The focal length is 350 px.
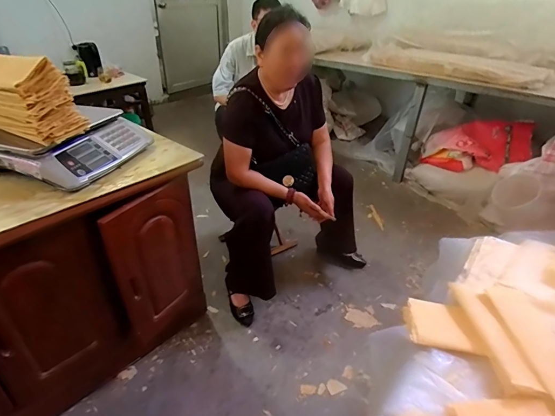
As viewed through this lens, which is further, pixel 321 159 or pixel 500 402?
pixel 321 159

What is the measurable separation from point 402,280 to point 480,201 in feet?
2.52

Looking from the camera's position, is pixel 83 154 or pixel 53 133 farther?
pixel 83 154

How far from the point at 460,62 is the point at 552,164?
2.246ft

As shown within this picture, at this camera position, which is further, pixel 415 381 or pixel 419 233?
pixel 419 233

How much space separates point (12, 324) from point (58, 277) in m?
0.15

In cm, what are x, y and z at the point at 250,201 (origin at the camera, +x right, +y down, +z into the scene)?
(-9.8, -2.2, 125.5)

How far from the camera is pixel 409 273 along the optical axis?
5.300 feet

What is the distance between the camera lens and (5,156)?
2.861 feet

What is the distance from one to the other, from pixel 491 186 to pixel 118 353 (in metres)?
1.95

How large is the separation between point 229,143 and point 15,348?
86.7 centimetres

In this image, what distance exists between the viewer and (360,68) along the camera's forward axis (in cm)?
220.8

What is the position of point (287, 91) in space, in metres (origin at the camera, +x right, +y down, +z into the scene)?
(0.033, -0.415, 1.254)

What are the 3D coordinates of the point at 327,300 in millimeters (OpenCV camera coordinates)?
(206, 391, 1489)

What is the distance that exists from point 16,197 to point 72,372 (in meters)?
0.54

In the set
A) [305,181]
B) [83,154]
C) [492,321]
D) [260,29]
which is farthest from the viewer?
[305,181]

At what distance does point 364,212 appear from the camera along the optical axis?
2.03 meters

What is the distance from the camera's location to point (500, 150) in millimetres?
2049

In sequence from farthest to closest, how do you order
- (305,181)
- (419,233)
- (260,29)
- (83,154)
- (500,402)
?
(419,233) → (305,181) → (260,29) → (83,154) → (500,402)

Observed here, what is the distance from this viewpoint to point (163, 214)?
104.1 cm

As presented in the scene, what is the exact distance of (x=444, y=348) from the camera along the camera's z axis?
72.6 cm

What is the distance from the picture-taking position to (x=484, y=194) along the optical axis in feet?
6.48

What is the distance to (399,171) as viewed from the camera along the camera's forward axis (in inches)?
90.95
